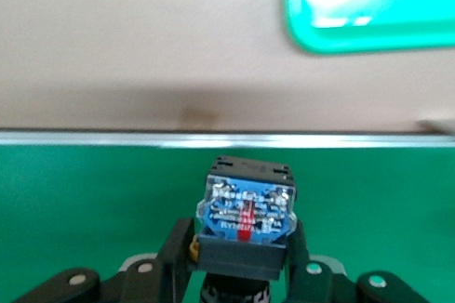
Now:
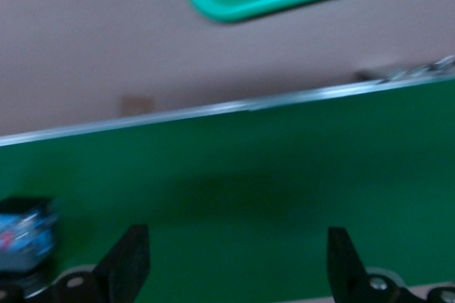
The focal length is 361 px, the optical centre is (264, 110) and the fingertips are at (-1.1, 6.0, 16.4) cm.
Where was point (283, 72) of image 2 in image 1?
[352, 109]
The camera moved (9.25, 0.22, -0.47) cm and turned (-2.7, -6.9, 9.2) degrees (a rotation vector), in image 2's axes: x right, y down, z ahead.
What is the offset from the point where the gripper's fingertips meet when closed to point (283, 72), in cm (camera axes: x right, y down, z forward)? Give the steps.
In image 1: (352, 109)
Lens distortion: small
Corrected for the turn = (352, 109) rotated by (2.7, 6.9, -9.2) degrees = (397, 73)
Shift in x = 397 - 283 = 114 px
Pixels from centre = 397 - 264 = 133 px
Depth = (focal length × move right - pixels from centre × move ahead) / shift = (361 × 9.25 - 133 × (-0.47)) / 114 = (3339.25 - (-62.51)) / 114 = 3401.76 / 114 = 29.8 cm
Right of the camera = (x - centre x) × depth / focal length = (283 - 264) × 29.8 / 361 = 1.6 cm
Down from the camera = (y - centre y) × depth / focal length = (72 - 110) × 29.8 / 361 = -3.1 cm
From the fingertips = (right, down, depth) - fingertips = (1.6, -3.1, 29.8) - (-1.1, 6.0, 16.4) = (2.7, -9.1, 13.4) cm
Between the fingers? no
